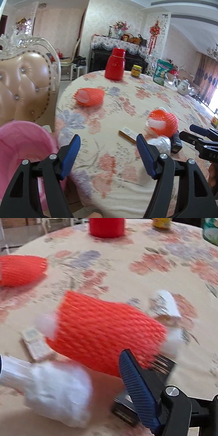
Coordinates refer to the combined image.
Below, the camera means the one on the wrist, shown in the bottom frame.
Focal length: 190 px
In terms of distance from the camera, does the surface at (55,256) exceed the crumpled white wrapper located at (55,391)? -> yes
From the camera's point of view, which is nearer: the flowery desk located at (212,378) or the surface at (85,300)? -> surface at (85,300)
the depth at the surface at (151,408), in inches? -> 3.1
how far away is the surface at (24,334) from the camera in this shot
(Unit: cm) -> 26.8
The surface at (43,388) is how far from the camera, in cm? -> 15.9
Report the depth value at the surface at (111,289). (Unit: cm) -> 39.8
